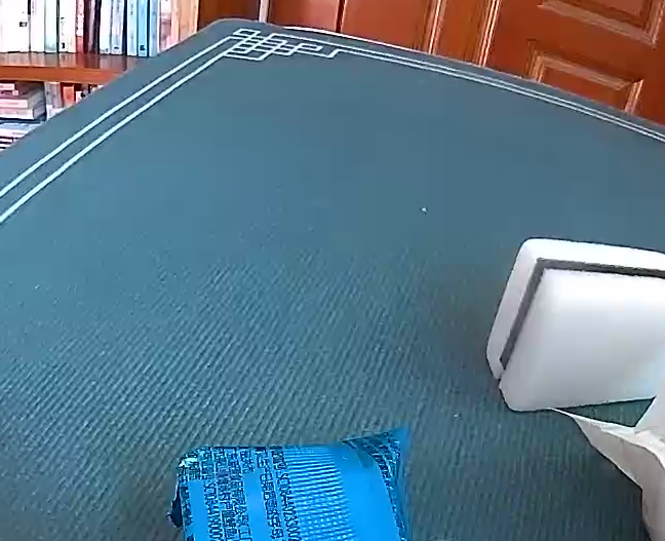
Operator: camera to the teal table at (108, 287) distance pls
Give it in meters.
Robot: 0.210 m or so.
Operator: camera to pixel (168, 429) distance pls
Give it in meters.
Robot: 0.164 m or so.
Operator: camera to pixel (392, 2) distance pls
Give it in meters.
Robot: 0.919 m or so.
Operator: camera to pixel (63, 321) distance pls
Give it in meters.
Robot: 0.194 m or so.
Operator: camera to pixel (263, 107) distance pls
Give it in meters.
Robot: 0.353 m or so.
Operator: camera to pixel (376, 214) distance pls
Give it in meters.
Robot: 0.268 m or so.
